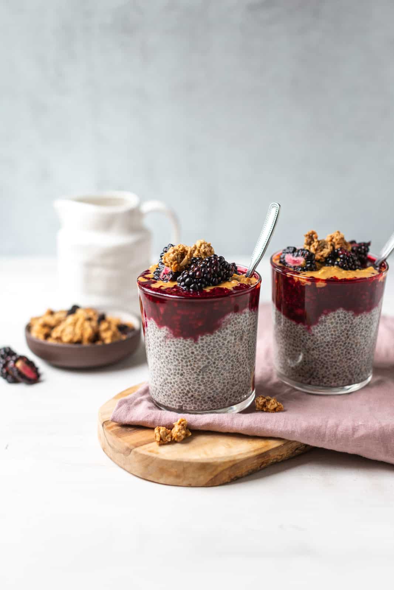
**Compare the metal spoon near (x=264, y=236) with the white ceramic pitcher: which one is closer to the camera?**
the metal spoon

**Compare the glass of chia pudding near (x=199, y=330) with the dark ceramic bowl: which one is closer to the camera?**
the glass of chia pudding

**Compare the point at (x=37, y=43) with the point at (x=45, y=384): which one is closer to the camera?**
the point at (x=45, y=384)

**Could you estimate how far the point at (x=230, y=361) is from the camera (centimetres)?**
62.4 cm

